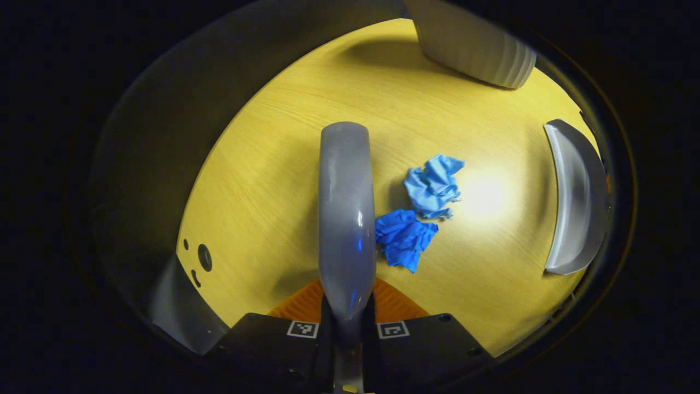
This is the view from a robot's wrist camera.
<question>Farther one, the spot at pixel [251, 228] or the spot at pixel [416, 305]? Tell me briefly.</question>
<answer>Probably the spot at pixel [251, 228].</answer>
<question>Hey, which is nearer the camera, the spot at pixel [393, 188] or the spot at pixel [343, 292]? Tell me briefly.</question>
<answer>the spot at pixel [343, 292]</answer>
<question>Need the farther of the spot at pixel [466, 246] and the spot at pixel [268, 215] from the camera. Tell me briefly.</question>
<answer>The spot at pixel [268, 215] is the farther one.</answer>
<question>Tell me the distance from the camera to the spot at pixel [477, 101]. Tell me briefly.</question>
<answer>It's 12.5 cm away.</answer>
<question>How far is it from the spot at pixel [416, 305] over to the spot at pixel [393, 188]? Tell me briefly.</question>
<answer>It's about 10.4 cm.</answer>
